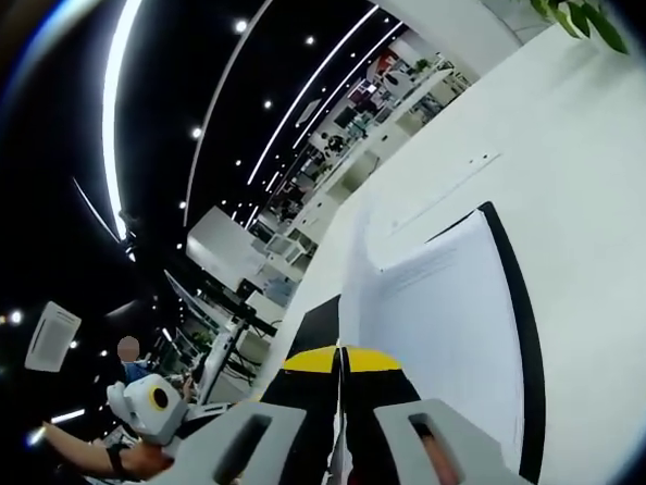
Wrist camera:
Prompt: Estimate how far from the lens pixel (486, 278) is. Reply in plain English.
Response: The camera is separated from pixel (486, 278) by 17.5 cm.

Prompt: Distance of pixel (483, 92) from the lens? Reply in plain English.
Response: Relative to the camera, pixel (483, 92) sits at a depth of 45.9 cm.

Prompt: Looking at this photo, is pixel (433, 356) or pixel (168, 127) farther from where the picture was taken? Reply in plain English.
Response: Of pixel (433, 356) and pixel (168, 127), the one sitting further away is pixel (168, 127).

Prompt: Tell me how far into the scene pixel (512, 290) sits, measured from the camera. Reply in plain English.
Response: The distance between the lens and pixel (512, 290) is 14.6 cm.

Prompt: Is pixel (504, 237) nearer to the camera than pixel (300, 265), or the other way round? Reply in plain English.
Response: Between pixel (300, 265) and pixel (504, 237), the one that comes first in depth is pixel (504, 237).

